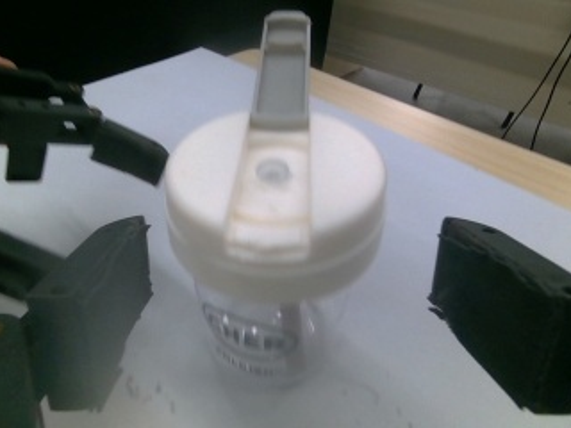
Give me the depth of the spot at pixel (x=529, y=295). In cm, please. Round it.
7
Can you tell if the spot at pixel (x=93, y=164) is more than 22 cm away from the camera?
yes
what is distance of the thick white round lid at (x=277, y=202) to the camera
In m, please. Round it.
0.12
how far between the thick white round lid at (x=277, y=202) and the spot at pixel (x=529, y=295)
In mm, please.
70
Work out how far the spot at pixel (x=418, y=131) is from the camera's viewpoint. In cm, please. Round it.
43
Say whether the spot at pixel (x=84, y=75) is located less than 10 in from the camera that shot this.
no
